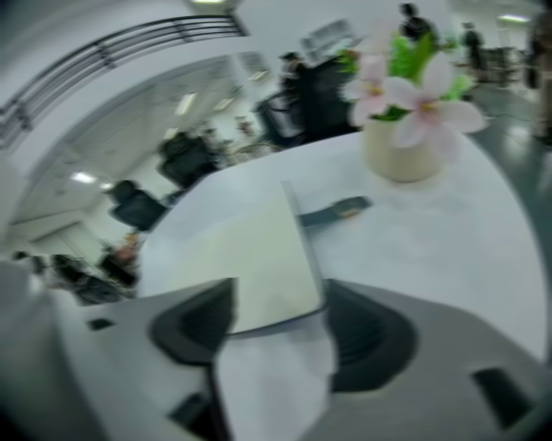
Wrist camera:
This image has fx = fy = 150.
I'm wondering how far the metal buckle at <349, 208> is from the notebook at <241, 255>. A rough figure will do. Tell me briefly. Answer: 166 mm
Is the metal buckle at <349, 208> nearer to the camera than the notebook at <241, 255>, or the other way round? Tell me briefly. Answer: The metal buckle, I think.
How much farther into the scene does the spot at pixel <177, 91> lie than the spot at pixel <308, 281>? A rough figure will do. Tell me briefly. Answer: By about 2432 mm.
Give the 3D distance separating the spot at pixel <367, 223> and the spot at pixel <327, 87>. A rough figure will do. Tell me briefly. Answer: That's roughly 793 mm.
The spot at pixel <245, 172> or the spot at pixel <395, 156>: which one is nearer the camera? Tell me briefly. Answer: It looks like the spot at pixel <395, 156> is nearer.
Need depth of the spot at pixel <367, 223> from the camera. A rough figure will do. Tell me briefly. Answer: That's 159 mm.
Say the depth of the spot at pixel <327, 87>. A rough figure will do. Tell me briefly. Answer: I'd estimate 564 mm.
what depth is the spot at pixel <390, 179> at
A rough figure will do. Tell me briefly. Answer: Around 179 mm.
